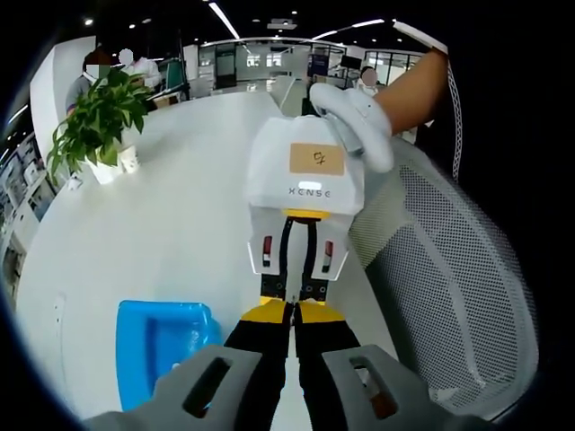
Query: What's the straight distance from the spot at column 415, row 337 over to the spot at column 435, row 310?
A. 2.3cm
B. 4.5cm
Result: B
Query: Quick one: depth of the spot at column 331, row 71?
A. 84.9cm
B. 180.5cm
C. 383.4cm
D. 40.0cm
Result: C
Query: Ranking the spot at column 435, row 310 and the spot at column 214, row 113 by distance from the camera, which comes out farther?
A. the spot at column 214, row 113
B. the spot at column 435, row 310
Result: A
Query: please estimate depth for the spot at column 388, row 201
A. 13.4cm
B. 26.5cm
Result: B
